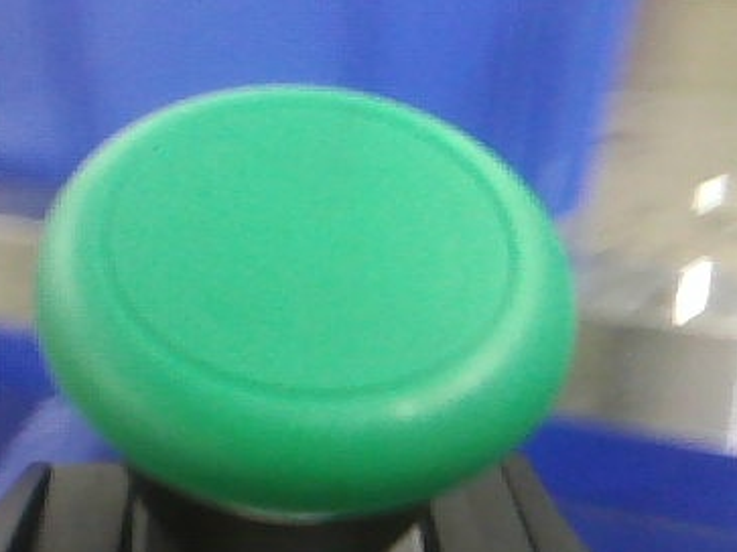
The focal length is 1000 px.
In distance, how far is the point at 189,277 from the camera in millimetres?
76

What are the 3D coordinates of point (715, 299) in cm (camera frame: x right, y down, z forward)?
(14.0, 1.0, 42.7)

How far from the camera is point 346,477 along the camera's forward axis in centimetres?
7.1

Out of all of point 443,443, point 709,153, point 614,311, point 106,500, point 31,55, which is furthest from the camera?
point 709,153

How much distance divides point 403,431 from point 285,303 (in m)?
0.01

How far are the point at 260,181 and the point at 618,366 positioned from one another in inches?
14.33

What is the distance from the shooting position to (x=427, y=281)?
7.9 cm

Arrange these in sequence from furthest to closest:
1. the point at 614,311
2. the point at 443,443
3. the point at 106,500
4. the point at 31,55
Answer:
the point at 31,55 → the point at 614,311 → the point at 106,500 → the point at 443,443

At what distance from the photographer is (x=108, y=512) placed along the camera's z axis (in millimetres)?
104

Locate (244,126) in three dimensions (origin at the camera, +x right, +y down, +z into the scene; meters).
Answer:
(-0.011, -0.013, 0.089)

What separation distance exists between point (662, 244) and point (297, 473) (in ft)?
1.34

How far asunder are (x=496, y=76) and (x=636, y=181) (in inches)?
4.95

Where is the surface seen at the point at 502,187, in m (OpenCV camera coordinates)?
(0.011, -0.007, 0.085)

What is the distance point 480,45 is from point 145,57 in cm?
14.7

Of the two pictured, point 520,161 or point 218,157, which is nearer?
point 218,157

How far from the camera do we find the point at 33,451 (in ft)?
3.14

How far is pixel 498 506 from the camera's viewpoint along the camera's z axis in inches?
4.16

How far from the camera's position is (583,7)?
38.5 cm

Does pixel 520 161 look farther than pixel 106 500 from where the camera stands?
Yes

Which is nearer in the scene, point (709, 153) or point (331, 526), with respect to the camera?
point (331, 526)

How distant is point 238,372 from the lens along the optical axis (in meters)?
0.07

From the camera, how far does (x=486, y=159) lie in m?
0.09
